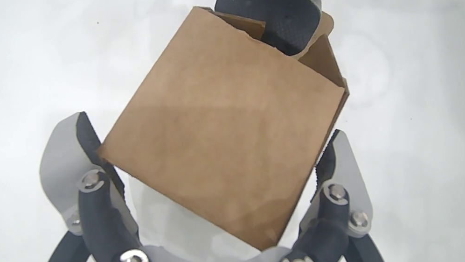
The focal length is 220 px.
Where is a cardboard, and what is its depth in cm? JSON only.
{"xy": [226, 126], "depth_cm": 9.3}
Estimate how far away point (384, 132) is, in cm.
18.5
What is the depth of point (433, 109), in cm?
19.4
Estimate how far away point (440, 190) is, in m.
0.178
